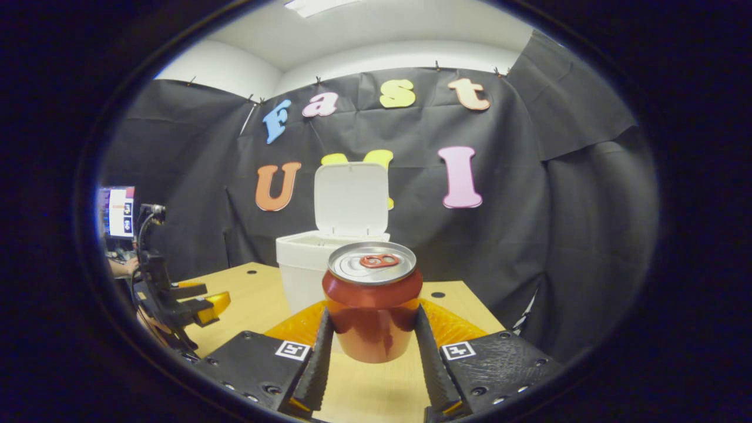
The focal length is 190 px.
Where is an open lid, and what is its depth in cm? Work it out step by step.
Location: (351, 200)
Endpoints: (314, 200), (388, 198)
Apparent size = √((388 - 314)² + (200 - 198)²) = 74 px
Actual size ≈ 19.0 cm
Depth = focal length · actual size / apparent size = 190 · 19.0 / 74 = 48.8 cm
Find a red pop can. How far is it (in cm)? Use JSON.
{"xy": [372, 294], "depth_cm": 9.1}
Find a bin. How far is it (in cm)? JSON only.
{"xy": [302, 264], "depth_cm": 27.8}
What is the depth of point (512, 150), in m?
0.638
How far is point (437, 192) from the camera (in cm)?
73.3
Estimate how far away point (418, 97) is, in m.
0.770
